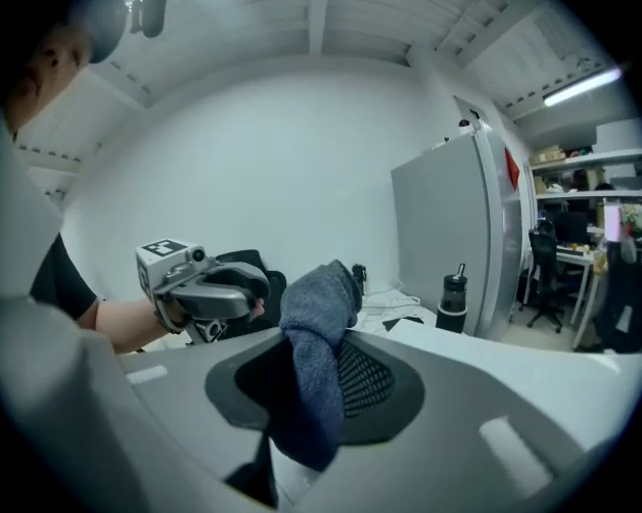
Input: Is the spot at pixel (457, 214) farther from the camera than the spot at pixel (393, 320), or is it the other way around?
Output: spot at pixel (393, 320)
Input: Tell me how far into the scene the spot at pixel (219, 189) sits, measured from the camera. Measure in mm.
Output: 810
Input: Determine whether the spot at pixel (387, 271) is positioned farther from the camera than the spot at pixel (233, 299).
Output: yes
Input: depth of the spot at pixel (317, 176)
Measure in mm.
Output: 851
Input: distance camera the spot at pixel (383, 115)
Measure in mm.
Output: 811
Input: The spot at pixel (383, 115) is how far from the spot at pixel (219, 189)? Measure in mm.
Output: 1228
